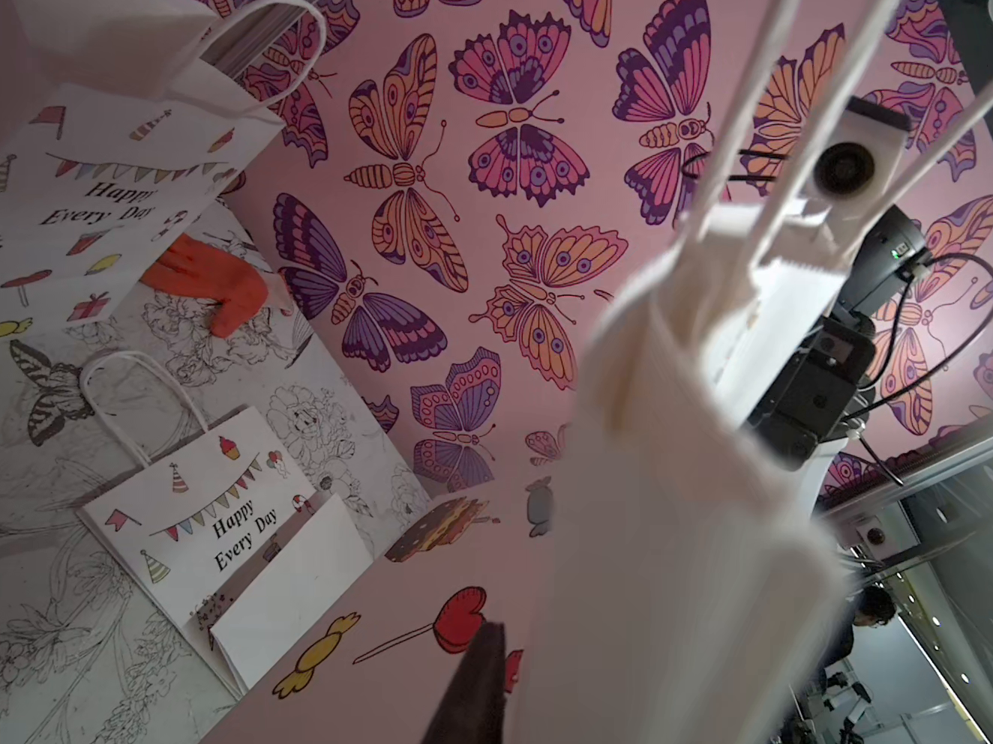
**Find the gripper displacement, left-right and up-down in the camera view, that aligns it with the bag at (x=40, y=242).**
13.2 inches left / 0.3 inches up.

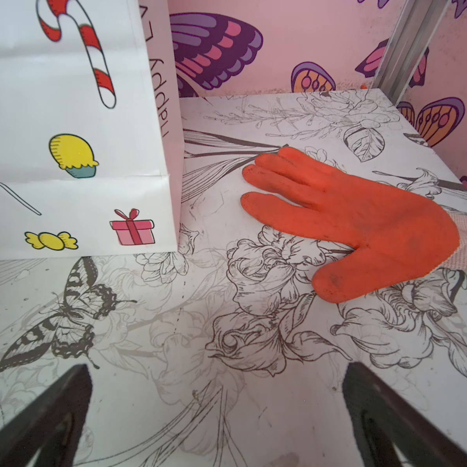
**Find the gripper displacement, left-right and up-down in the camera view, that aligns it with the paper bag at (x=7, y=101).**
4.3 inches left / 3.2 inches up.

